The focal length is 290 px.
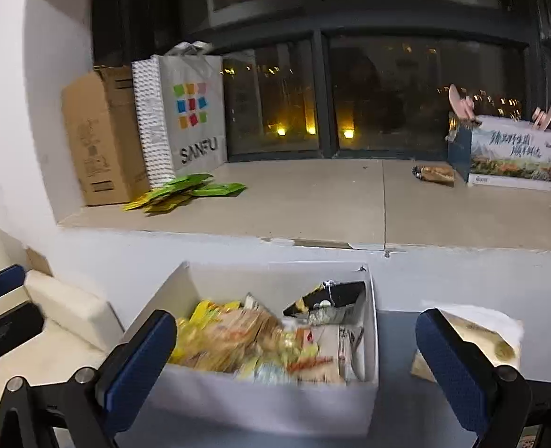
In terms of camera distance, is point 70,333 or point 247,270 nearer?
point 247,270

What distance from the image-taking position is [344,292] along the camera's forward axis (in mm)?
362

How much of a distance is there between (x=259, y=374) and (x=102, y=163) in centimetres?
73.7

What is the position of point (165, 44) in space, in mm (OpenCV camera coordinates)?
(-487, -774, 1014)

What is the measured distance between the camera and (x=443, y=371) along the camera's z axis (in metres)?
0.079

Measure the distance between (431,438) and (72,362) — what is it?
3.154 feet

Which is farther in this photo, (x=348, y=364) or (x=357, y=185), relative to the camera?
(x=357, y=185)

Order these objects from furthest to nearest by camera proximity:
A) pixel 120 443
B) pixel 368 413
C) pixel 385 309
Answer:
pixel 385 309
pixel 120 443
pixel 368 413

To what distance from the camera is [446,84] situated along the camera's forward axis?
698 mm

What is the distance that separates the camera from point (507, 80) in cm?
60.8

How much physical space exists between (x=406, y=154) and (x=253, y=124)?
20.90 inches

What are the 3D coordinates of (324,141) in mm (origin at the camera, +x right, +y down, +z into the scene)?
(158, -268, 905)

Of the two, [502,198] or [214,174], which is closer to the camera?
[502,198]

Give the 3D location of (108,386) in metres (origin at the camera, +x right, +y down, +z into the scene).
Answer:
(-0.049, 0.046, 0.064)

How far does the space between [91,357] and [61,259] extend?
0.348 metres

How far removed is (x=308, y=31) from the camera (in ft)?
2.460

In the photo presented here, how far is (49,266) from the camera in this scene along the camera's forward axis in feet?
2.890

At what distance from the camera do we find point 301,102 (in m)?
0.894

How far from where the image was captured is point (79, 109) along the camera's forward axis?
2.148 ft

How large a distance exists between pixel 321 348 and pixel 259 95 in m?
0.860

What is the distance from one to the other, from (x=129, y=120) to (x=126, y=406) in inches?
32.20

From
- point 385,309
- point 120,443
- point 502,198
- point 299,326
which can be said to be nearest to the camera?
point 120,443

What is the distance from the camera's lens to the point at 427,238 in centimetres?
40.2
